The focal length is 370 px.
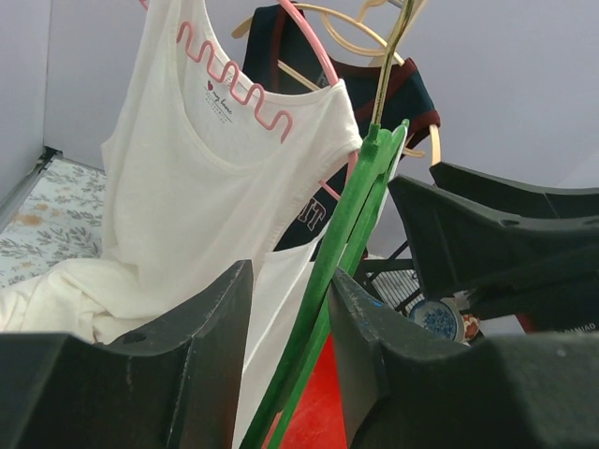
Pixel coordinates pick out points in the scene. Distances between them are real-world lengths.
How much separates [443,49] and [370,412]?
2.684 feet

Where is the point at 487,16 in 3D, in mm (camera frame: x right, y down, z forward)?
(374, -406, 695)

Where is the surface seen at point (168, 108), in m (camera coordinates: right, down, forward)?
(-0.166, -0.161, 0.491)

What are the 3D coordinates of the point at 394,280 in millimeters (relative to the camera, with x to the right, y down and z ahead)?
(283, 144, 1015)

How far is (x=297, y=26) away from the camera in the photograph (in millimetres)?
560

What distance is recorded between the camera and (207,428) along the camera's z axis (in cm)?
7.8

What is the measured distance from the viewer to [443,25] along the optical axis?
2.298 ft

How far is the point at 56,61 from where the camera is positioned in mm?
682

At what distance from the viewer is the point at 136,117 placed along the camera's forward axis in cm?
51.8

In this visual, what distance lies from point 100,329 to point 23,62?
0.461 meters

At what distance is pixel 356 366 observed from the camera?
0.087 metres

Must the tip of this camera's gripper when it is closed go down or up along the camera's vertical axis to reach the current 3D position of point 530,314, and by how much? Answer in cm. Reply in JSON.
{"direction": "down", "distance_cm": 2.9}

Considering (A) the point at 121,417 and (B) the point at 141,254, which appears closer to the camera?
(A) the point at 121,417

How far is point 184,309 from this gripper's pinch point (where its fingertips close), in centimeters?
6.1

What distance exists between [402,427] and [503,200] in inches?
8.93

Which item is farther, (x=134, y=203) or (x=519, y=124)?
(x=519, y=124)

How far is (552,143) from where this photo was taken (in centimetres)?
88.5

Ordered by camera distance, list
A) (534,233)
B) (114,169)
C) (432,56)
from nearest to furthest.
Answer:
(534,233)
(114,169)
(432,56)

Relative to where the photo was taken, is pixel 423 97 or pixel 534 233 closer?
pixel 534 233

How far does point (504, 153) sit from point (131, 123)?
0.846 meters

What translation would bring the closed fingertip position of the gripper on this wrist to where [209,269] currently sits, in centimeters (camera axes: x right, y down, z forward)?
(-10.7, 3.7, 32.9)

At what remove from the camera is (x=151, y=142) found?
1.678ft

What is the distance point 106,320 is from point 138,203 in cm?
17.6

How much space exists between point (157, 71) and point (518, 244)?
466 millimetres

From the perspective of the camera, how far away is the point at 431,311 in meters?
0.876

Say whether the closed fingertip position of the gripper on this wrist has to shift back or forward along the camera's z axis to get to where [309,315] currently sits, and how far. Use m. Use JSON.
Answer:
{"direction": "back", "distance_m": 0.023}

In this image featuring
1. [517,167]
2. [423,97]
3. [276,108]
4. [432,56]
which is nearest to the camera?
[276,108]
